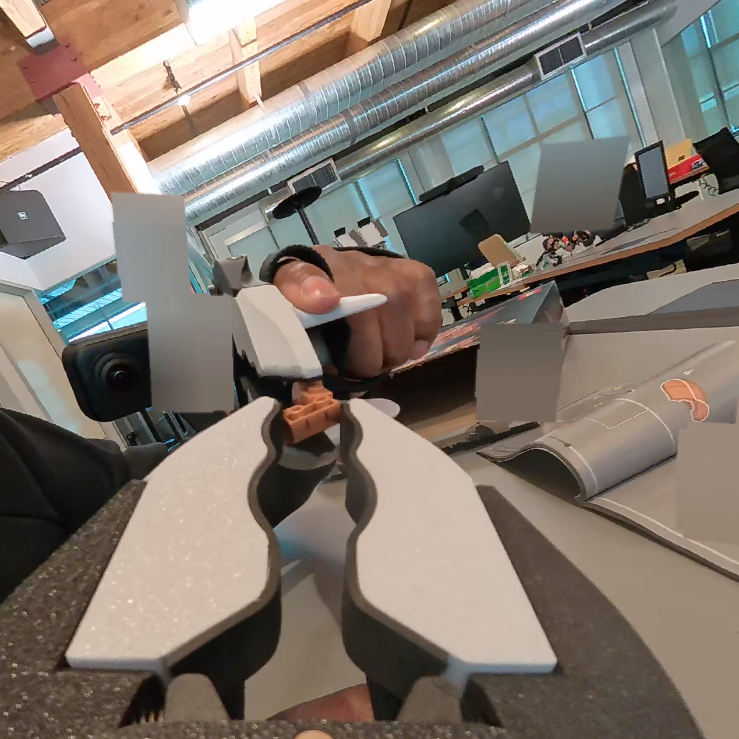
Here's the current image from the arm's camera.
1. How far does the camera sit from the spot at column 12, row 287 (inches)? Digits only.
139.1
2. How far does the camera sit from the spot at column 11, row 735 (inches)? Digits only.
1.7
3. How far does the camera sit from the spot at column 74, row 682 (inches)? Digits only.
2.0
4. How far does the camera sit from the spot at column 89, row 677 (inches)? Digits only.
2.0
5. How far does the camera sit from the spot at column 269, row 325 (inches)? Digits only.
6.2
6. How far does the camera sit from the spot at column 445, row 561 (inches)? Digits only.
3.0
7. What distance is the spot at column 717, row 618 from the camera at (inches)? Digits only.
7.1
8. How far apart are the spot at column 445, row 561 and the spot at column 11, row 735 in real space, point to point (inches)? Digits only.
2.5
